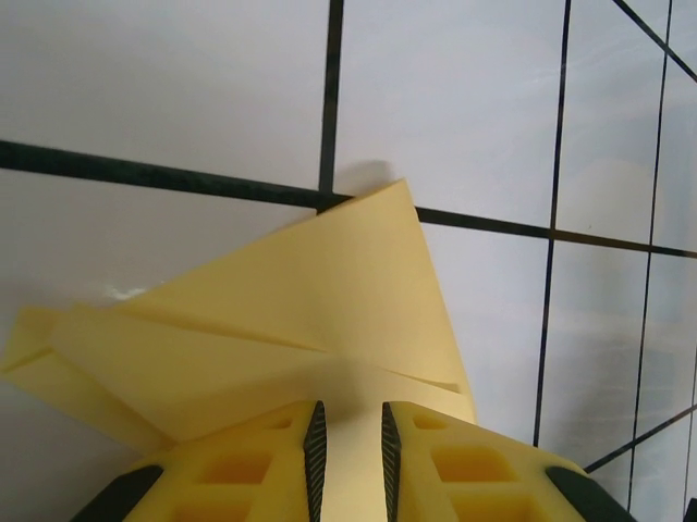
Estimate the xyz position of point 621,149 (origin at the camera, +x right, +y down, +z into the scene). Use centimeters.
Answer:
(12.1, -5.0, 18.7)

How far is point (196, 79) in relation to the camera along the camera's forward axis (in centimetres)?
7.6

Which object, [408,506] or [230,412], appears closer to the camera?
[408,506]

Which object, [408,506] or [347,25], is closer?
[408,506]

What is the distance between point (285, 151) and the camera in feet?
0.289

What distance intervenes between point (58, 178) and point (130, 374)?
1.32 inches

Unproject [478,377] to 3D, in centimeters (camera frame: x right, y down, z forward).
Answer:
(4.1, 3.5, 13.3)

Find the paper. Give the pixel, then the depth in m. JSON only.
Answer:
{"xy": [328, 295], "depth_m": 0.096}

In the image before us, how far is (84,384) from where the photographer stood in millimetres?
69

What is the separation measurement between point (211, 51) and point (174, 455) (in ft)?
0.228

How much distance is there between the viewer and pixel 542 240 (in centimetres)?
15.2

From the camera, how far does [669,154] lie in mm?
225

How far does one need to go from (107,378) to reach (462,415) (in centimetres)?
9.8

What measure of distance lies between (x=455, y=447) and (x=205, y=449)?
0.134ft

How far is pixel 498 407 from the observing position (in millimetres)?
141

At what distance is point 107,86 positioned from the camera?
0.223ft

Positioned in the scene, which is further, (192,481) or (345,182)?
(345,182)

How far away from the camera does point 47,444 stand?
66 mm
